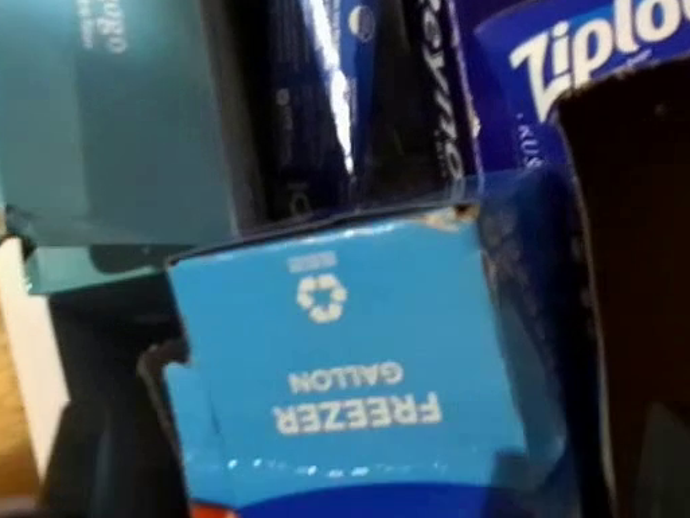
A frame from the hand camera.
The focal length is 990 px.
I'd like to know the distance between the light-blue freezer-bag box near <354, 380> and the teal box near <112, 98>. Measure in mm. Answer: 117 millimetres.
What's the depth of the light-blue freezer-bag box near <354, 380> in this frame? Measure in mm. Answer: 247 millimetres.
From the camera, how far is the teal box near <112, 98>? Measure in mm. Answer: 294 millimetres.
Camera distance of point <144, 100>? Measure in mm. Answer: 300 millimetres.
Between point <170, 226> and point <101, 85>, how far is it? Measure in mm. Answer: 48 millimetres.
